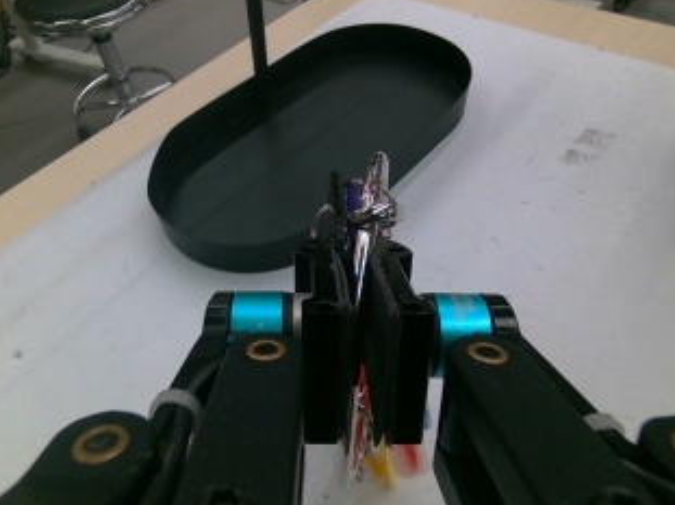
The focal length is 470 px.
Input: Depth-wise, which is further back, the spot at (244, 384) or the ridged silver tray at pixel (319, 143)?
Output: I can't find the ridged silver tray in this picture.
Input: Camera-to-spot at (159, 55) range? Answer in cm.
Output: Estimated at 175.7 cm.
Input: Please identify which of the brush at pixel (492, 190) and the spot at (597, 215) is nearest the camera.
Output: This image doesn't seem to have a brush in it.
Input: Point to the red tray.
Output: I can't find the red tray in this picture.
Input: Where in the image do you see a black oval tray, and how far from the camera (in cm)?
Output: (311, 146), 38.2 cm
